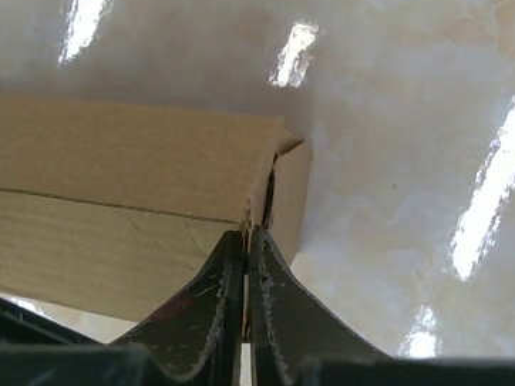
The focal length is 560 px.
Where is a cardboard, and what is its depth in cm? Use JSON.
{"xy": [93, 207], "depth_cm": 15.7}
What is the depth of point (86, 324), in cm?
27.6
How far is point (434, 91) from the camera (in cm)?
22.5
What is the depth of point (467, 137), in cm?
22.6
